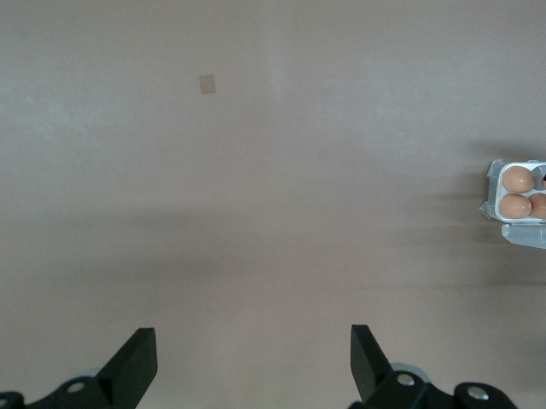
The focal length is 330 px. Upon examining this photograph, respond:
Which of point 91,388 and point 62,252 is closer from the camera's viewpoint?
point 91,388

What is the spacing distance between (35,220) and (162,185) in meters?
0.236

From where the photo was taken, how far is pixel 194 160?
56.0 cm

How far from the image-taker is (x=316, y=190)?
0.571 meters

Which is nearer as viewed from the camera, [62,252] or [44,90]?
[44,90]

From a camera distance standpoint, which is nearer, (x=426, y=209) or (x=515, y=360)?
(x=426, y=209)

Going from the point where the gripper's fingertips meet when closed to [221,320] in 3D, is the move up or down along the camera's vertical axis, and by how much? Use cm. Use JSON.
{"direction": "down", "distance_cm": 14.6}

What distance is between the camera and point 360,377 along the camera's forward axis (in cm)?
12.9

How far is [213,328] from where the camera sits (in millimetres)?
612

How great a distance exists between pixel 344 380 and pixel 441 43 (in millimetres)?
623

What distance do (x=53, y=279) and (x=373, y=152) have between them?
0.613m

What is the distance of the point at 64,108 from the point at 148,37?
0.600ft

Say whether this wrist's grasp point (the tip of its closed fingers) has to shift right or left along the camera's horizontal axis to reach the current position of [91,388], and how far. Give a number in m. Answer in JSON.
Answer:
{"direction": "left", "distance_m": 0.047}

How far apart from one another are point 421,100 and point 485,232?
261mm

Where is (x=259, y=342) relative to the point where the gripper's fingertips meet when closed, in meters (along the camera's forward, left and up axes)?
(0.453, 0.019, -0.189)

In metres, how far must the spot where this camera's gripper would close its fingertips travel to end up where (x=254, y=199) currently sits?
0.416

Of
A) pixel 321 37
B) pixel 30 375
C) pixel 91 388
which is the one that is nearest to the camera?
pixel 91 388

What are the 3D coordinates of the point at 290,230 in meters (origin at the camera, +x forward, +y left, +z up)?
(0.582, -0.026, -0.039)

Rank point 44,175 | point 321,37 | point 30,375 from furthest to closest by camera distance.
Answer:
point 30,375 > point 44,175 > point 321,37

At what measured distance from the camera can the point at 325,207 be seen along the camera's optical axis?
57.6 cm

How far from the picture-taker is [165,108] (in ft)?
1.791

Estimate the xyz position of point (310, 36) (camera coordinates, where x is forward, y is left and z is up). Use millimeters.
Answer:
(528, -55, 277)

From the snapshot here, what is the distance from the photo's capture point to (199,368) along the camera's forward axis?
0.626m

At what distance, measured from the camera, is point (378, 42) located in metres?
0.530

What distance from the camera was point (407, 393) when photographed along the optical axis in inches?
3.83

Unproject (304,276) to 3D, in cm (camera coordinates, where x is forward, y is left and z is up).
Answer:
(59.6, -5.1, -12.3)

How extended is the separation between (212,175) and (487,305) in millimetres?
556
